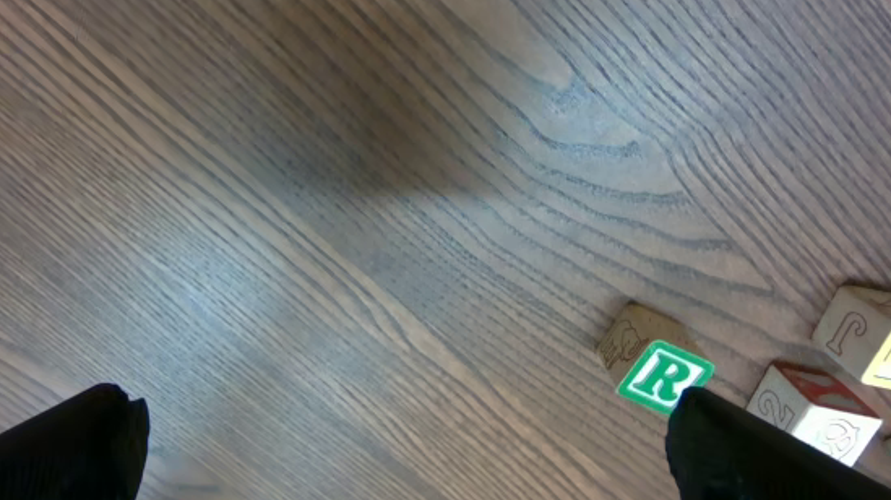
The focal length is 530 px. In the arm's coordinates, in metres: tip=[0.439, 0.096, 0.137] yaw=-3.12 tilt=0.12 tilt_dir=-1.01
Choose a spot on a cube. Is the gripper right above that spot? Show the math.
Cube: pixel (802, 400)
Where the gripper would land: (407, 194)
Offset right in the image ≈ 0.171 m
Offset up in the image ≈ -0.078 m
Image right, in the arm's axes = (cos(yaw), sin(yaw)) = (cos(-3.12), sin(-3.12)) = (-1.000, -0.022)
Image up, in the arm's axes = (-sin(yaw), cos(yaw)) = (0.022, -1.000)
Move = offset right · image right + offset up · image up = 0.171 · (-1.000, -0.022) + (-0.078) · (0.022, -1.000) = (-0.173, 0.074) m
Target = tip + move = (0.439, 0.096) + (-0.173, 0.074) = (0.266, 0.170) m
Length of the move = √((-0.173)² + 0.074²) = 0.188 m
Lined up (within 0.02 m)? 0.188 ≥ 0.02, so no
